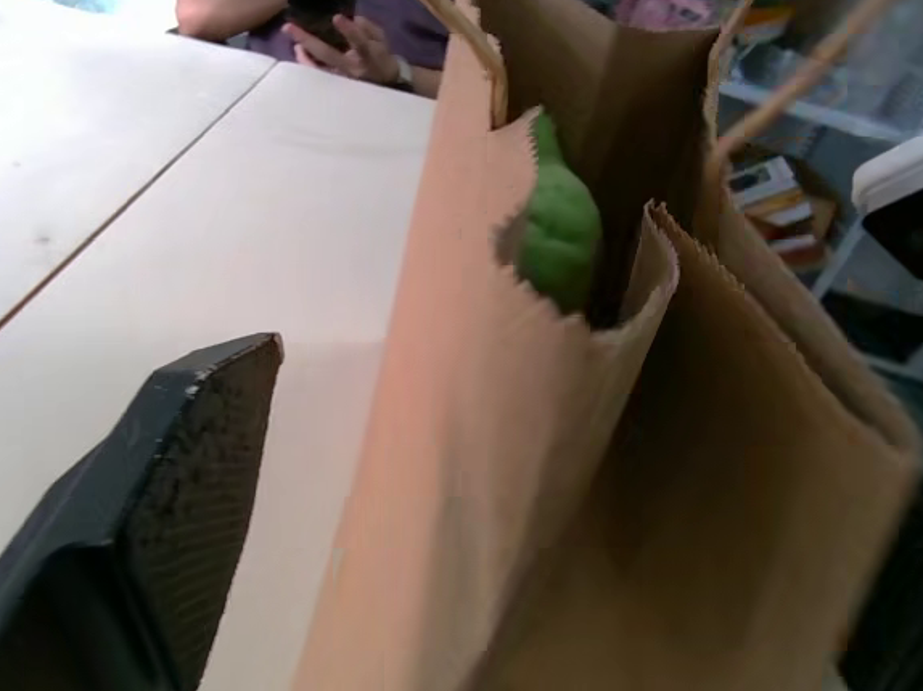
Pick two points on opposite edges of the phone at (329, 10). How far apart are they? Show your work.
Physical size ≈ 7.7 cm
Endpoints: (288, 3), (352, 14)
Size in the image = sqrt((352 - 288)^2 + (14 - 3)^2) = 65 px
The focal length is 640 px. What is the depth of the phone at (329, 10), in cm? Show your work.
Depth = focal length * physical size / size in the image = 640 * 7.7 / 65 = 75.8 cm
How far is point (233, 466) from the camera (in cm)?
8.0
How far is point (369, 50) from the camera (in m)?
0.800
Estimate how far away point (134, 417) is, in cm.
6.8
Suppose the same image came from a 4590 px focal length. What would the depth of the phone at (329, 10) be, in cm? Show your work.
Depth = focal length * physical size / size in the image = 4590 * 7.7 / 65 = 543.7 cm
